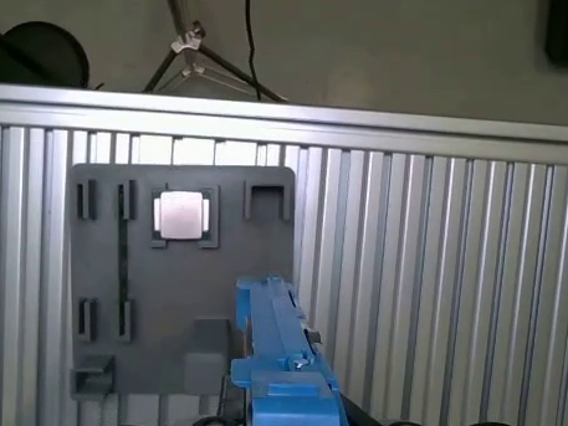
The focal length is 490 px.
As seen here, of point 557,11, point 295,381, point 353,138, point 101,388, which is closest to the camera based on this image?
point 295,381

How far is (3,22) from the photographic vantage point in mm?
1224

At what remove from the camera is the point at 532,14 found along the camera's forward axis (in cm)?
136.7

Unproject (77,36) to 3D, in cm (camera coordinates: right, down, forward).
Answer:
(-53.5, -45.7, 124.3)

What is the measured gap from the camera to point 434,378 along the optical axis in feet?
1.585

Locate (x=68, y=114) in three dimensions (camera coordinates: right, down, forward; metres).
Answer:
(-0.199, -0.091, 0.439)

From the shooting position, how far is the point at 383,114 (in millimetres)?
473

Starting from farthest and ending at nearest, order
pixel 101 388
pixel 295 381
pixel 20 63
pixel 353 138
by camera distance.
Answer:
pixel 20 63
pixel 353 138
pixel 101 388
pixel 295 381

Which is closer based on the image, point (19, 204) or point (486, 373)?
point (19, 204)

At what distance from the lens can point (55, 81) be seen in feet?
3.948

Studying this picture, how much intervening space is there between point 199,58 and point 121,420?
2.907 feet

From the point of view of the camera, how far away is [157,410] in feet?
1.483

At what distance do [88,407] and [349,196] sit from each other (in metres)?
0.324

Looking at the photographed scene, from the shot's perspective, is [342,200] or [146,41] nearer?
[342,200]

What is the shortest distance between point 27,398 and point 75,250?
0.153 m

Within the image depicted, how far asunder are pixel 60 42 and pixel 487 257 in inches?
45.24

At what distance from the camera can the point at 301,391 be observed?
0.107m

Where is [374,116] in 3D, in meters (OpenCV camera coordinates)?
(0.084, -0.090, 0.472)

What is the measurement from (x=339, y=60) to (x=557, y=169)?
0.899m

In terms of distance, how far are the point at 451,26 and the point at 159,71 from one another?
0.809m

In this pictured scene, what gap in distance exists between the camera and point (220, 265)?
451 millimetres

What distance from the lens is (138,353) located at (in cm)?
44.3

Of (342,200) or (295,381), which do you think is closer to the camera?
(295,381)
